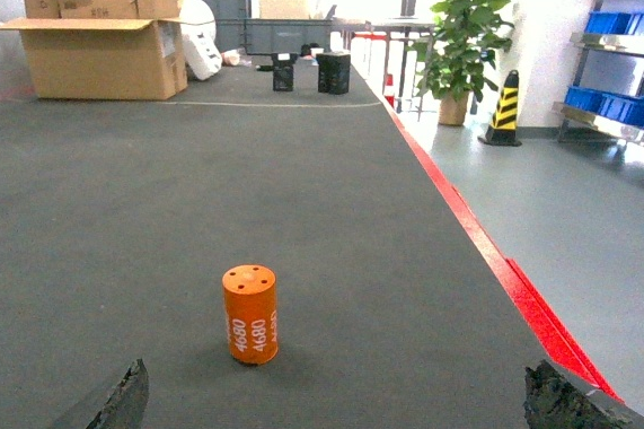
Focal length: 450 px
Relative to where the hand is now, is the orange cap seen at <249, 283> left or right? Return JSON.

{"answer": "left"}

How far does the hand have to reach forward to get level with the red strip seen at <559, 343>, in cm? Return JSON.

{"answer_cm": 25.0}

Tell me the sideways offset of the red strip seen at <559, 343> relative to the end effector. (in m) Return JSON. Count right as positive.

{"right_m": 0.242}

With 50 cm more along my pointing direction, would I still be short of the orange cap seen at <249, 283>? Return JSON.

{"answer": false}

